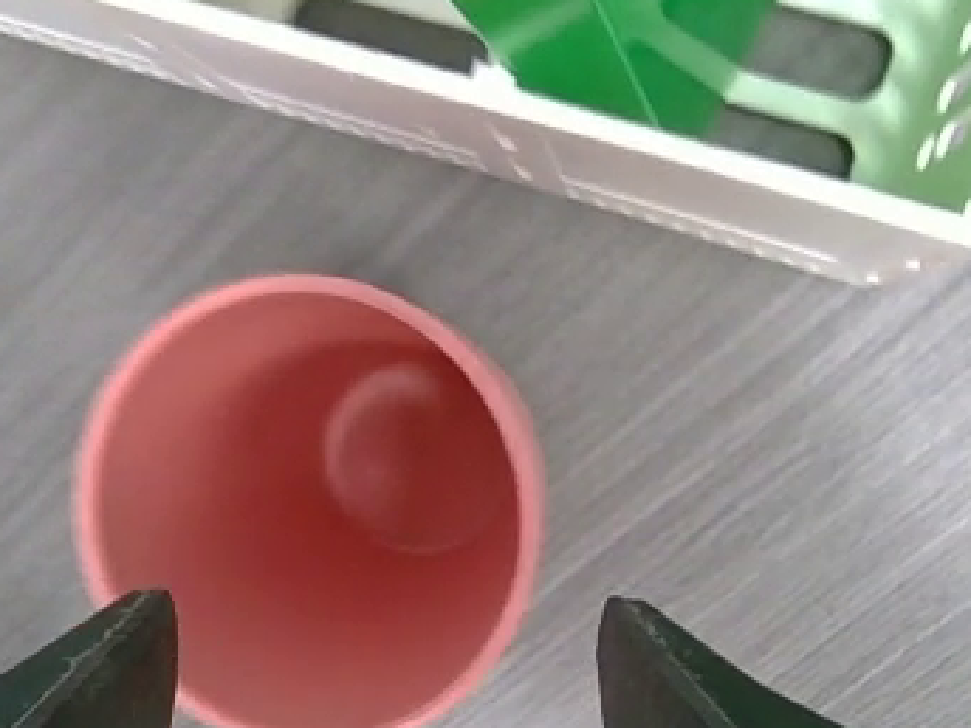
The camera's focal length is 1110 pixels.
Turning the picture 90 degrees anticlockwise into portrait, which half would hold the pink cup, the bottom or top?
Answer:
bottom
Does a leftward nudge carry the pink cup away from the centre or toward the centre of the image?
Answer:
away from the centre
